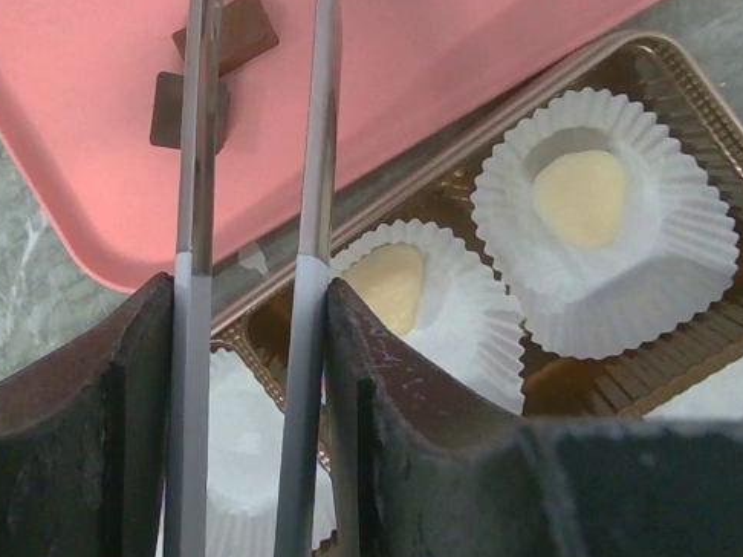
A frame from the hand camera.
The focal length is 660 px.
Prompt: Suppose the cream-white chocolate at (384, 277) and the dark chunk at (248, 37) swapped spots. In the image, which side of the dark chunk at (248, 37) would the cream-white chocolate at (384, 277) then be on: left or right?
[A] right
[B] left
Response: [B]

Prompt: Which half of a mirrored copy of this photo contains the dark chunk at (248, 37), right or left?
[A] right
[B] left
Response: [A]

